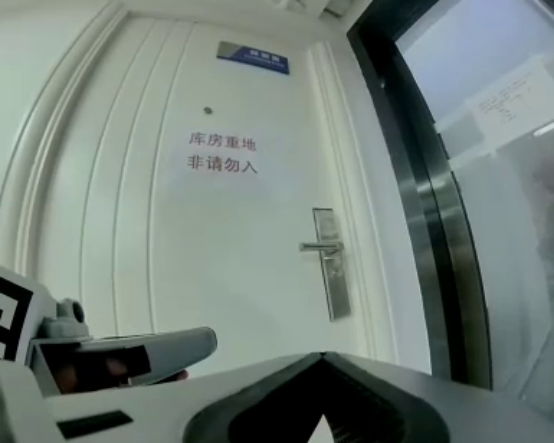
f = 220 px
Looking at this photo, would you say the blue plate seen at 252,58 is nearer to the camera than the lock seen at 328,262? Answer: nope
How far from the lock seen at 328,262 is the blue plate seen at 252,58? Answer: 80.0 centimetres
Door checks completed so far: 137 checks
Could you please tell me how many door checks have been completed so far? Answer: 137 checks
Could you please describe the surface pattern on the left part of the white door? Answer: It has long vertical grooves running along it.
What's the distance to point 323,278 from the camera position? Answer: 57.3 centimetres
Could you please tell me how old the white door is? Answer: I'm sorry, but the door's age can't be told from the photo.
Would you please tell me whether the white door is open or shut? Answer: It is shut.
